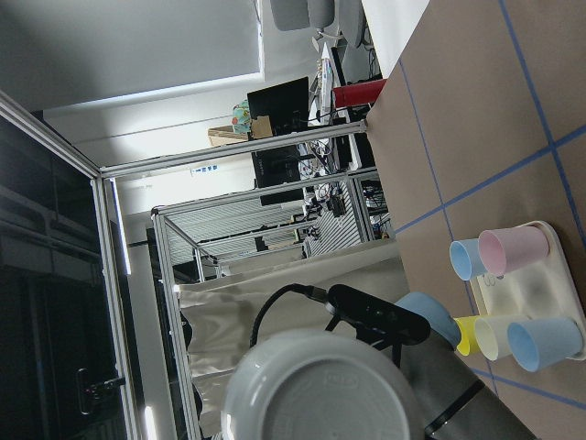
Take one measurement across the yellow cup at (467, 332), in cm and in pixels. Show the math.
True size ≈ 7.2 cm
Opposite edges: (466, 316), (469, 353)
Apparent size = √((469 - 466)² + (353 - 316)²) = 37 px
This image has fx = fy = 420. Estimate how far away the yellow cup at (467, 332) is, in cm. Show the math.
Distance = focal length · true size / apparent size = 420 · 7.2 / 37 = 81.7 cm
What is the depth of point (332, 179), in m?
2.060
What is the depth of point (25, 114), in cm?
96.3
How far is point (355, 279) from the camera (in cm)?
194.2
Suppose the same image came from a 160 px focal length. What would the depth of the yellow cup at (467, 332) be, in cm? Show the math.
Distance = focal length · true size / apparent size = 160 · 7.2 / 37 = 31.1 cm
